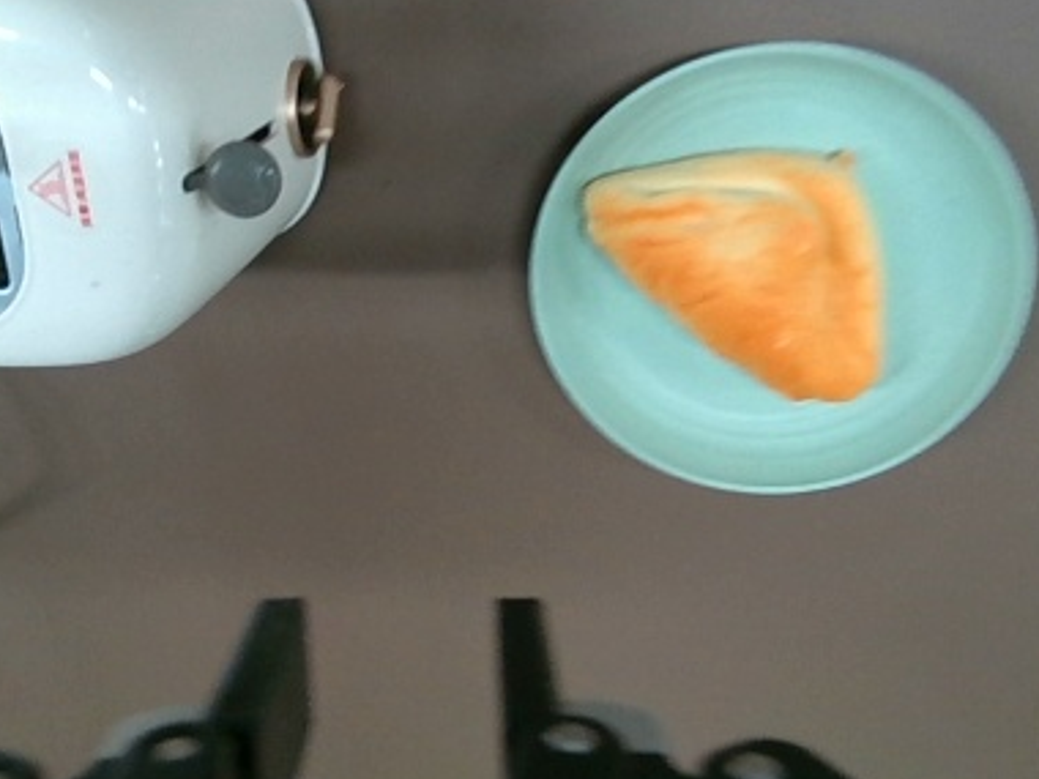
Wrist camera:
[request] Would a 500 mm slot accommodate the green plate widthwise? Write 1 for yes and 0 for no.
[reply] 1
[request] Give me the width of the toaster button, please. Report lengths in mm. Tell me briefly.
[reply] Just about 24 mm.
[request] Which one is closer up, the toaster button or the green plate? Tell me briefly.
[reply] The toaster button is closer to the camera.
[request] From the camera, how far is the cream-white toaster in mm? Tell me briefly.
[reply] About 320 mm from the camera.
